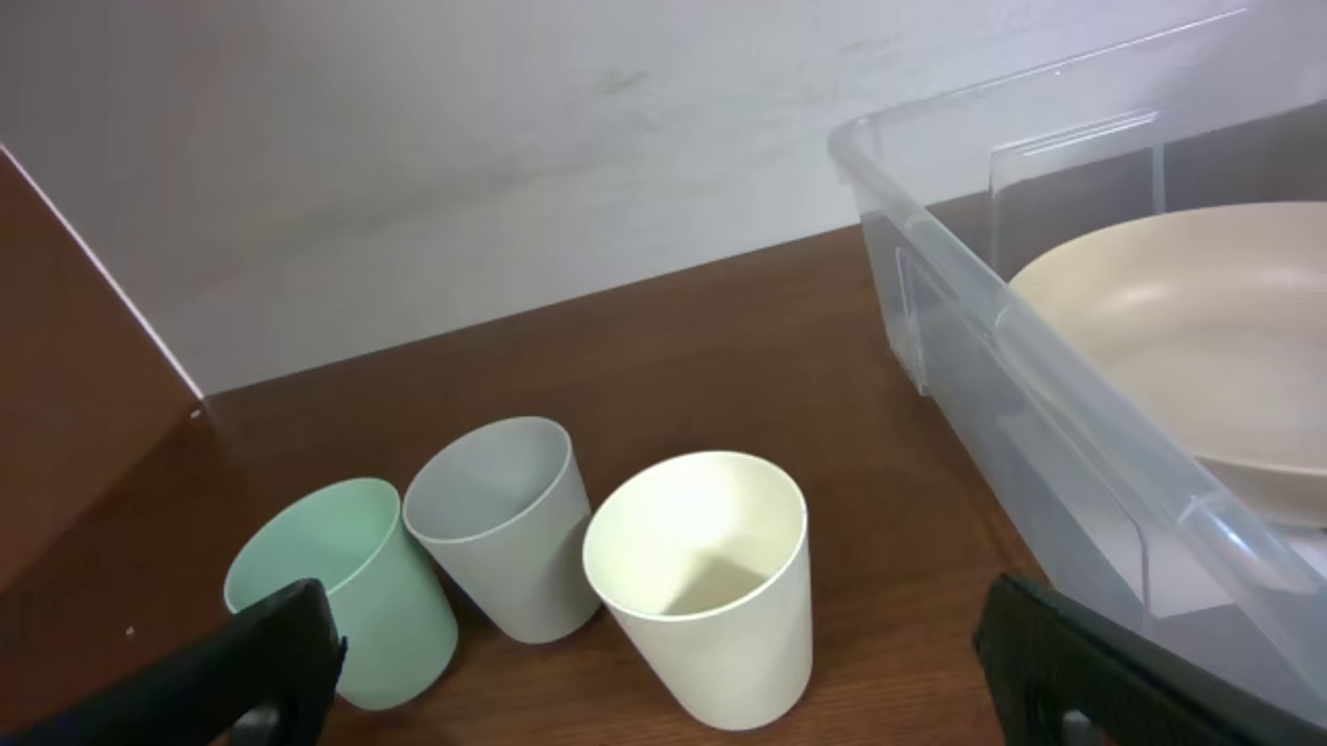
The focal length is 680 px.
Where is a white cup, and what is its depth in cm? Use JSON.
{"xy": [494, 496], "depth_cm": 32.7}
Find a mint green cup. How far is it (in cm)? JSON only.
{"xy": [334, 539], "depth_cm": 32.1}
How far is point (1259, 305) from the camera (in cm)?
32.4
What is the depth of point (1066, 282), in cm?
34.3
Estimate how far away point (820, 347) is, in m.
0.454
